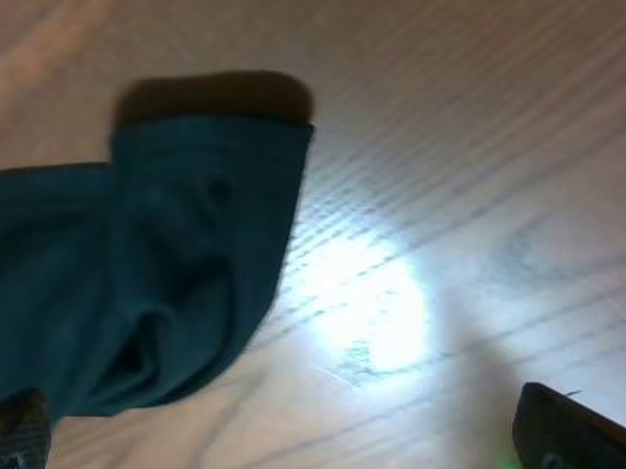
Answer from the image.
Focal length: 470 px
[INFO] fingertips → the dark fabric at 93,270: 17 cm
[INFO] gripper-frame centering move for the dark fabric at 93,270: 9 cm left and 3 cm down
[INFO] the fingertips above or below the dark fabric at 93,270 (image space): below
